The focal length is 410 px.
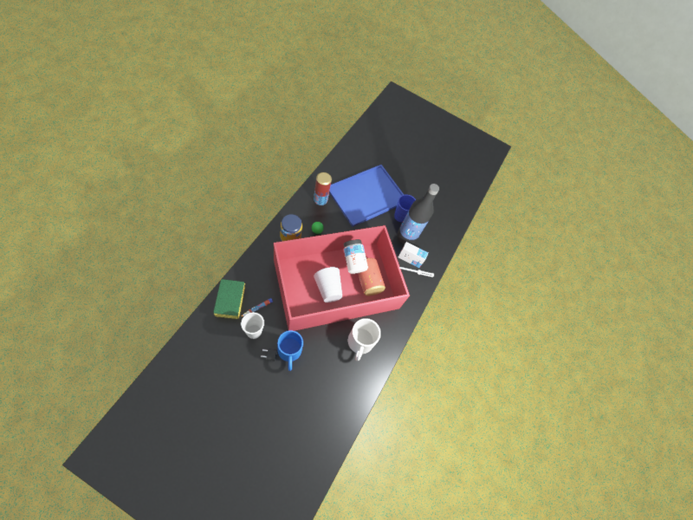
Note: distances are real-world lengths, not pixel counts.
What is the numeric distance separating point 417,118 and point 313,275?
0.908 m

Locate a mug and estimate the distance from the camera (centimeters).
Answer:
(290,347), 127.5 centimeters

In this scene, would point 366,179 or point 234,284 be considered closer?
point 234,284

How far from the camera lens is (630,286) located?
2.335 metres

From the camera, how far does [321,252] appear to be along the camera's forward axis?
143.8cm

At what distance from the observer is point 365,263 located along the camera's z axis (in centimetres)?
132.2

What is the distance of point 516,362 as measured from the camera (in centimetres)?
202.1

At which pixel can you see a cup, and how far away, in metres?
(253, 325), 1.287 metres

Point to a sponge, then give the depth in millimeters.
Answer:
(229, 299), 1282 millimeters

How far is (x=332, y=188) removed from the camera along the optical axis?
1.571 metres

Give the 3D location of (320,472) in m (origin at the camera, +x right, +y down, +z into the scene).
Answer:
(-0.071, 0.590, 1.137)

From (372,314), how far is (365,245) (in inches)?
10.18

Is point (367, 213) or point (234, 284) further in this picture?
point (367, 213)

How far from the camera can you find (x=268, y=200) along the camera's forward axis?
2.219m

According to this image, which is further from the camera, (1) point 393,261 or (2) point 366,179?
(2) point 366,179

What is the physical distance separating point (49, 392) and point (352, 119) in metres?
2.098

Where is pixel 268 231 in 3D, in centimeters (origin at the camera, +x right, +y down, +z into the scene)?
(-27.4, -10.0, 144.9)

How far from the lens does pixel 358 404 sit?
123.4cm

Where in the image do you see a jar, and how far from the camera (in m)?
(355,256), 1.310 m

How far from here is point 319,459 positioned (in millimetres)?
1151

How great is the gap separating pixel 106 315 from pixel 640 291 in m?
2.785
